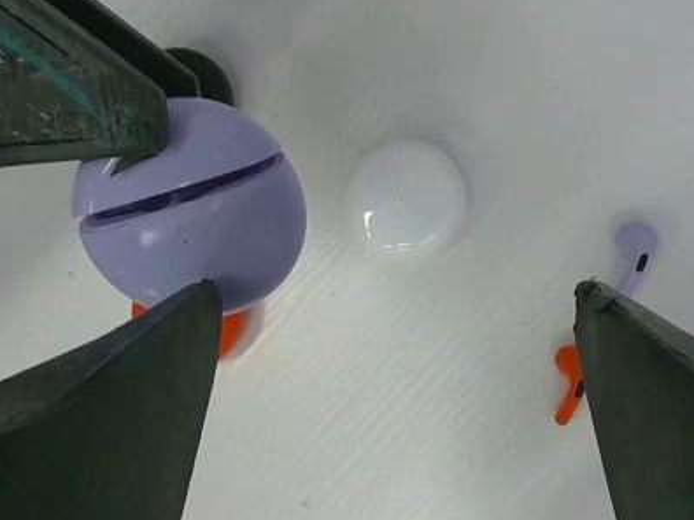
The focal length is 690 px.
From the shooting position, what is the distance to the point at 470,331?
285 millimetres

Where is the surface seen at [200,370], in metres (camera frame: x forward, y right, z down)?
(0.140, -0.029, 0.022)

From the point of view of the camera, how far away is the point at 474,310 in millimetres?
285

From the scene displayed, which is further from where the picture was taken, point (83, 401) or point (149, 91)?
point (149, 91)

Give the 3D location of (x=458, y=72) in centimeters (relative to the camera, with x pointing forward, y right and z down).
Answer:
(28.3, 4.7, -8.0)

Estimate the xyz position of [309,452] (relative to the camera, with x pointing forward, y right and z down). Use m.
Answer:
(0.303, -0.016, 0.083)

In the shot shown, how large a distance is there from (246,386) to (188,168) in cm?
18.5

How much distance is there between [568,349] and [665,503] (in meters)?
0.177

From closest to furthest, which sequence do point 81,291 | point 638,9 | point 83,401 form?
point 83,401
point 638,9
point 81,291

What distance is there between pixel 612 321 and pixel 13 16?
0.401 feet

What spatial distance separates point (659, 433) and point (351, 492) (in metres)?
0.217

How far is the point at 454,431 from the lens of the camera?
0.945 ft

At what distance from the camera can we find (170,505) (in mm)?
124

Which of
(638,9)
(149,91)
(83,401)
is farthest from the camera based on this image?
(638,9)

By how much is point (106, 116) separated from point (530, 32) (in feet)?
0.652

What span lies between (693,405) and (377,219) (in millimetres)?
192

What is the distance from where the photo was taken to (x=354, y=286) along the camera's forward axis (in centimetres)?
29.6

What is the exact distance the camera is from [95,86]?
0.433 ft

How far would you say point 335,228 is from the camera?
0.977 feet

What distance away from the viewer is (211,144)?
0.462 ft

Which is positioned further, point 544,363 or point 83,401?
point 544,363

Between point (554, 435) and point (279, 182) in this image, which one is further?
point (554, 435)

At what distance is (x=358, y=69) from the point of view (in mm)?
293
